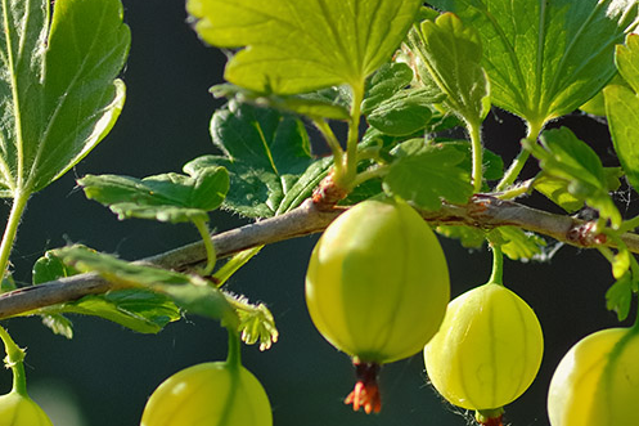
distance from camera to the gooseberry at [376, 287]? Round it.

~0.16 m

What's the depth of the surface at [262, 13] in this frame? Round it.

~0.16 m

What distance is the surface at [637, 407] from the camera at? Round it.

~0.17 m

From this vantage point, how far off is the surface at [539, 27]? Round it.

~0.18 m

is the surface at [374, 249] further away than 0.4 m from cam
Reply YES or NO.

NO

